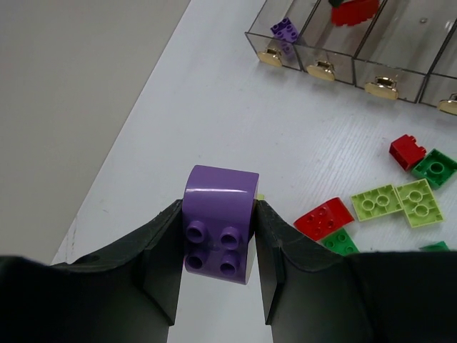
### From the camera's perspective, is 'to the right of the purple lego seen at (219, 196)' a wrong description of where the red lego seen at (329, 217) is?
No

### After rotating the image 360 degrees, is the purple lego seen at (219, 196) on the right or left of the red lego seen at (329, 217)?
Left

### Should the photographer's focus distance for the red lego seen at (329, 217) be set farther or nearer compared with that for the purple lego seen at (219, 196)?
Farther

